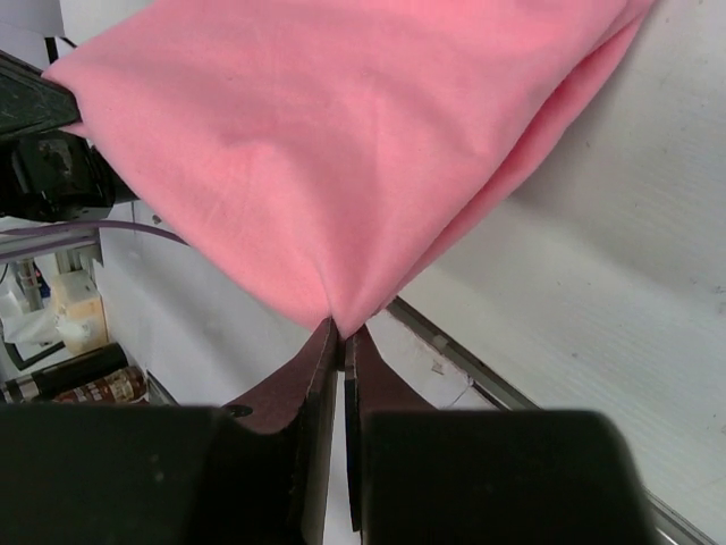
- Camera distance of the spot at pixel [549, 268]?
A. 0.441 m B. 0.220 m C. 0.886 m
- B
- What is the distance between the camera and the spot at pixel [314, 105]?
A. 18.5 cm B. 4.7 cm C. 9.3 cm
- A
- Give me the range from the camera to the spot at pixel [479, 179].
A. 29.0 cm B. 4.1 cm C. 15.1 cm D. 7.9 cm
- C
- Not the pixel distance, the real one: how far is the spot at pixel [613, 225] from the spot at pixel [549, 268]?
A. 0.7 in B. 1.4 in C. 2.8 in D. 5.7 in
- B
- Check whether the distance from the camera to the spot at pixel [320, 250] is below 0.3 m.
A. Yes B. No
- A
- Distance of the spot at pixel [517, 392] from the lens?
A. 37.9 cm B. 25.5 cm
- B
